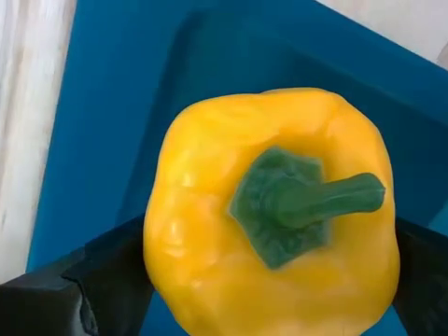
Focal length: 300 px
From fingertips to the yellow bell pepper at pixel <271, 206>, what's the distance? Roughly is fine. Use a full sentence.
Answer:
The gap from the gripper tips to the yellow bell pepper at pixel <271, 206> is around 4 cm.
